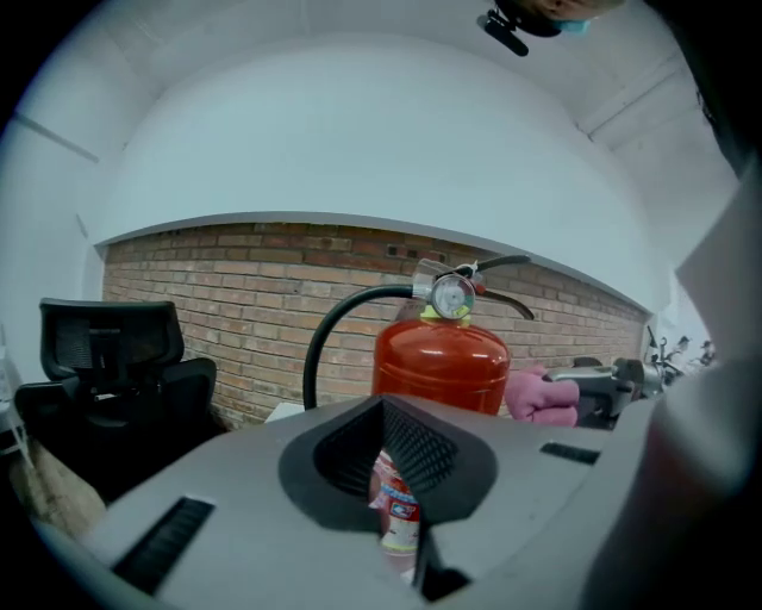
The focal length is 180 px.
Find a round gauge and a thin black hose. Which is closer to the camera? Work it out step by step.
Round gauge: pixel (450, 291), depth ≈ 14.3 cm
Thin black hose: pixel (400, 291), depth ≈ 17.2 cm
Comparison: 14.3 < 17.2
Closer to the camera: round gauge
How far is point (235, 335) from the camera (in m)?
0.611
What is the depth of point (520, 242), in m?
0.544
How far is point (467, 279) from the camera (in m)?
0.143
